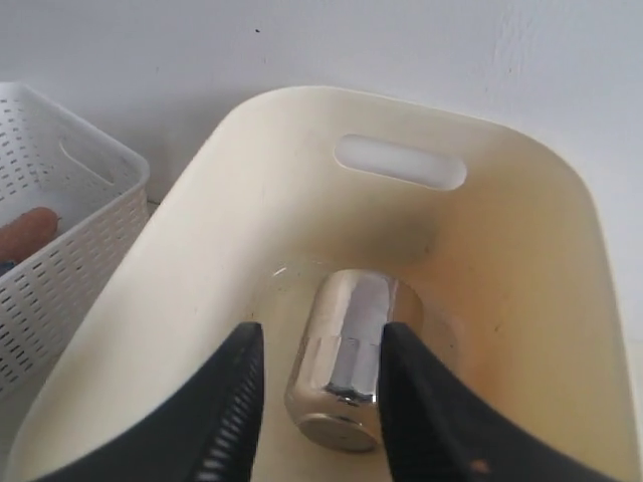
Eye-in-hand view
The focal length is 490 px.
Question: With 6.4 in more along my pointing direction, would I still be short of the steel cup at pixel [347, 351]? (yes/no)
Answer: no

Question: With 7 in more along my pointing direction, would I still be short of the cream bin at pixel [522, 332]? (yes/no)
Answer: no

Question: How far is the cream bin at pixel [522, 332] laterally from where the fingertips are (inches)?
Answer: 4.0 to the right

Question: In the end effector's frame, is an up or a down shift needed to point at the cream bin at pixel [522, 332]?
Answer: down

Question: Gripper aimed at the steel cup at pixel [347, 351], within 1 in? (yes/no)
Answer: no

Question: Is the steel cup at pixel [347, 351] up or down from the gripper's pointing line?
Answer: down

